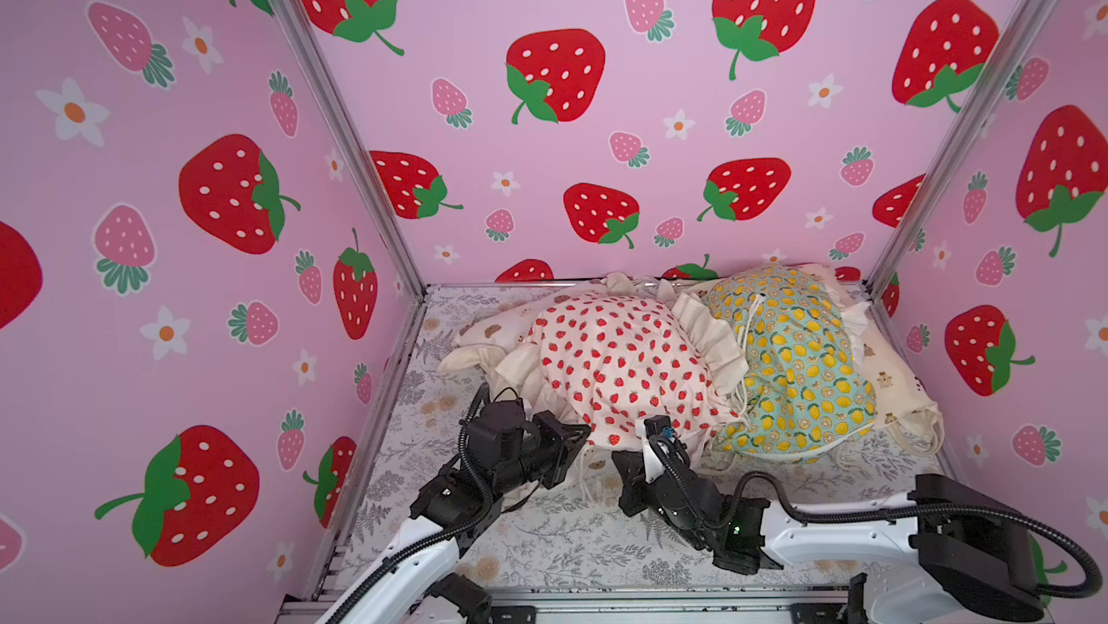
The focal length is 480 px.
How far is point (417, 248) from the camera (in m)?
1.184
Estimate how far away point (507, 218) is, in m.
1.133
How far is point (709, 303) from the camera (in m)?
1.039
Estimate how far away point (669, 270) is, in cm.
127.9
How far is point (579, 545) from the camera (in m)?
0.844
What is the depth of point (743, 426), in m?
0.873
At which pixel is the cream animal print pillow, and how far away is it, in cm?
(904, 405), 93.3 cm
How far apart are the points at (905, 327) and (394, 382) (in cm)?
121.2
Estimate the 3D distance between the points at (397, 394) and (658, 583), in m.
0.663
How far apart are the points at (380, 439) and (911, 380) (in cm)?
107.5
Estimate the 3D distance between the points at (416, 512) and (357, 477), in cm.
53.3
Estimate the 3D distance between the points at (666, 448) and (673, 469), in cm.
5.5
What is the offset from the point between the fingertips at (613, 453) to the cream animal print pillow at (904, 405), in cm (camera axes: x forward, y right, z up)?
15.3, 56.2, 5.4
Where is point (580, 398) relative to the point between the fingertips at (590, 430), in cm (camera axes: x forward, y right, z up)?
2.5, -1.9, 4.9
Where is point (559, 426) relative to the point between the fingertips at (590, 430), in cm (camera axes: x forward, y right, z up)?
-3.7, -4.5, 1.3
